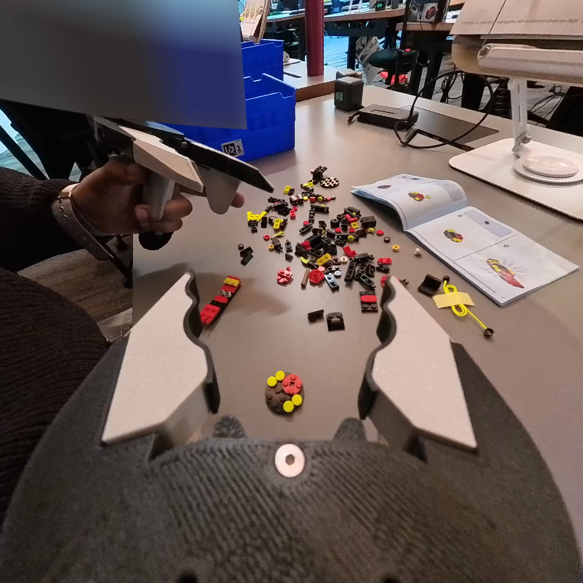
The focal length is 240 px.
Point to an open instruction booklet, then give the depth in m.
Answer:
(467, 233), 0.296 m

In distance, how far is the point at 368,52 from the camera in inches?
106.24

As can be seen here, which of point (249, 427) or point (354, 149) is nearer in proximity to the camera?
point (249, 427)

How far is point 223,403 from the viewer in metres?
0.201

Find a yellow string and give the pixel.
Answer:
[457, 306]

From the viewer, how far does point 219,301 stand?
26.5 centimetres

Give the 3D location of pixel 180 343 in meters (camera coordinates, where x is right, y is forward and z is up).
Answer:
(-0.037, 0.082, -0.017)

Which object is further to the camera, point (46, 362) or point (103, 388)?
point (46, 362)

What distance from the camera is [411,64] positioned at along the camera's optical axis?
2103 millimetres

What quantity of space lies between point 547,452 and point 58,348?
0.359 metres

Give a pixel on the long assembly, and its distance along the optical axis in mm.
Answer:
(220, 299), 266 mm

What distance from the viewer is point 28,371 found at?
0.168 m

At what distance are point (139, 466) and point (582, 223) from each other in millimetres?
462

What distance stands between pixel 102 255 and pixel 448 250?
0.414 meters

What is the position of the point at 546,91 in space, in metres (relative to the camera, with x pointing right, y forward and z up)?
(1.792, 1.718, 1.404)

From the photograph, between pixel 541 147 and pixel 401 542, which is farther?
pixel 541 147

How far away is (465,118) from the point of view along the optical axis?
53.9cm

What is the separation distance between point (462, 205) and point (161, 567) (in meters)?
0.416

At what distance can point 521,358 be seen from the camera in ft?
0.650

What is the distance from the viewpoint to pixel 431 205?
31.9cm
